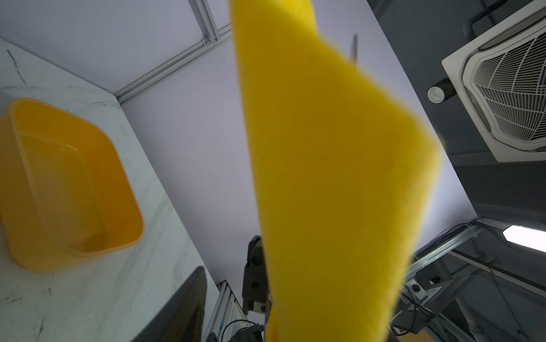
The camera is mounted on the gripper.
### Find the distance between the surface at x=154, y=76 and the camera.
Close to 684 mm.

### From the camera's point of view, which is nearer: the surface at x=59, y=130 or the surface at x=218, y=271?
The surface at x=59, y=130 is closer.

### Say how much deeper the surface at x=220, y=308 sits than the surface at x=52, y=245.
by 367 mm

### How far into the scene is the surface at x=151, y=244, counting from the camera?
It's about 461 mm away.

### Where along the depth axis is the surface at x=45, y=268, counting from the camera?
Close to 246 mm.

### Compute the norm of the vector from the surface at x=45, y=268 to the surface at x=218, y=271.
532 mm

